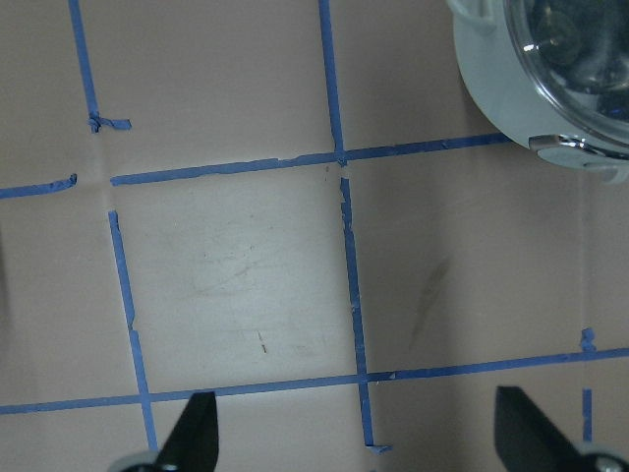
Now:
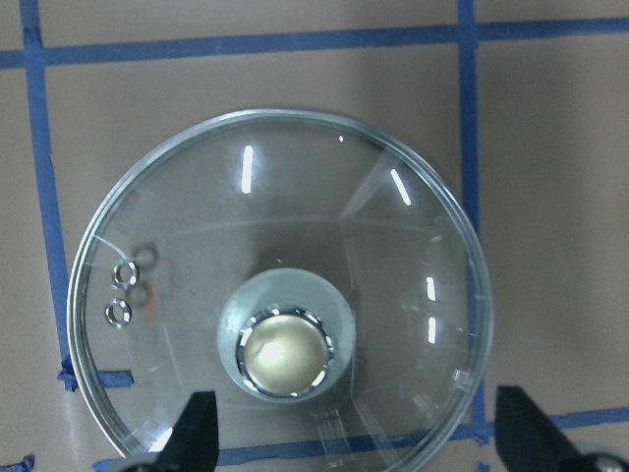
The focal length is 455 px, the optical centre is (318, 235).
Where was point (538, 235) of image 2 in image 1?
[368, 26]
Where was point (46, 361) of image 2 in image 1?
[80, 115]
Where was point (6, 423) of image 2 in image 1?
[60, 154]
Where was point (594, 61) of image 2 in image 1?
out of view
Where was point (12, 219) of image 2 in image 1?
[56, 29]
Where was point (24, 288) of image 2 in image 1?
[65, 71]
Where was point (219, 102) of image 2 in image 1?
out of view
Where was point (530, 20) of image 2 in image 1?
out of view
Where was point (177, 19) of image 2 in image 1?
out of view
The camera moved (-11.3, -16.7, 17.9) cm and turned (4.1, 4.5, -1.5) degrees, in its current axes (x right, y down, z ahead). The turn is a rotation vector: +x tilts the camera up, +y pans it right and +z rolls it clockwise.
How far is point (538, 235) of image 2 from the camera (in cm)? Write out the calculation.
In image 1: (368, 26)
Lens distortion: small
Corrected for the turn = (368, 26) rotated by (-4.1, -4.5, 1.5) degrees = (336, 66)
Parallax in x = 336 − 538 = -202 px
Pixels from centre = 336 − 318 = 18 px
Depth = (focal length × move right − pixels from centre × move ahead) ÷ parallax = (455 × (-11.3) − 18 × 17.9) ÷ (-202) = (-5141.5 − 322.2) ÷ (-202) = -5463.7 ÷ (-202) = 27.0 cm
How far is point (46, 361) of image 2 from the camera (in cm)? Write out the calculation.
In image 1: (80, 115)
Lens distortion: small
Corrected for the turn = (80, 115) rotated by (-4.1, -4.5, 1.5) degrees = (40, 138)
Parallax in y = 138 − 361 = -223 px
Pixels from centre = 138 − 235 = -97 px
Depth = (focal length × move down − pixels from centre × move ahead) ÷ parallax = (455 × (-16.7) − (-97) × 17.9) ÷ (-223) = (-7598.5 − (-1736.3)) ÷ (-223) = -5862.2 ÷ (-223) = 26.3 cm
